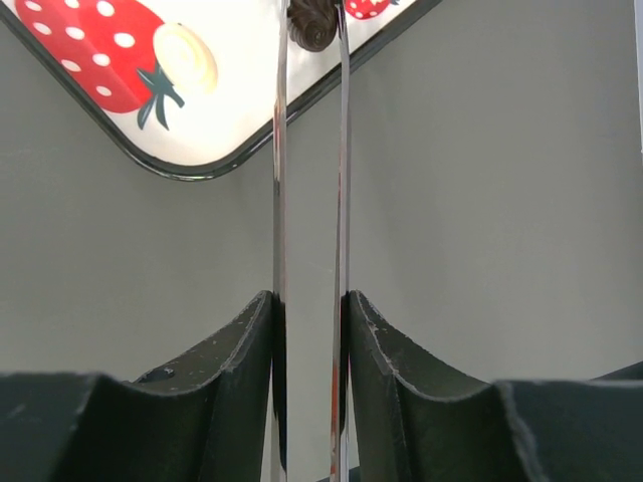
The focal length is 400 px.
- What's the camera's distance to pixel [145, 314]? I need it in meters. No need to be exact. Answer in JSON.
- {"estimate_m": 0.24}
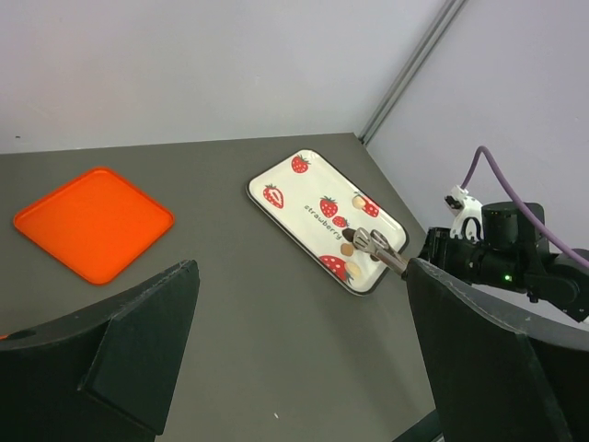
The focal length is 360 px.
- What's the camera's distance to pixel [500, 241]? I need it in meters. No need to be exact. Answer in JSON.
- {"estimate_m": 0.47}
